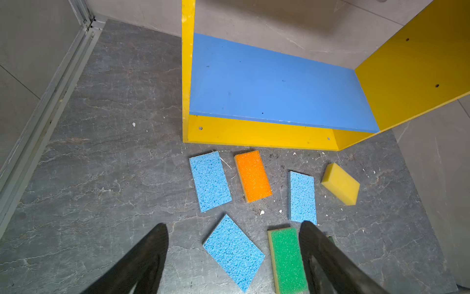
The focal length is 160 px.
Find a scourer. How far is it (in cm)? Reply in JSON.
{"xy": [284, 248], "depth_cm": 37.4}
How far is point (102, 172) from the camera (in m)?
0.352
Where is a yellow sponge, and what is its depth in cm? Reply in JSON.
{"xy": [338, 182], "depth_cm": 47.5}
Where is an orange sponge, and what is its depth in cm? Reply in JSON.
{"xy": [253, 178], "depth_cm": 41.7}
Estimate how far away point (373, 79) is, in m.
0.460
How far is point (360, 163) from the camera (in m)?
0.570
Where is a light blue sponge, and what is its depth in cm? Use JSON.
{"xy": [302, 209], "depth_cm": 42.9}
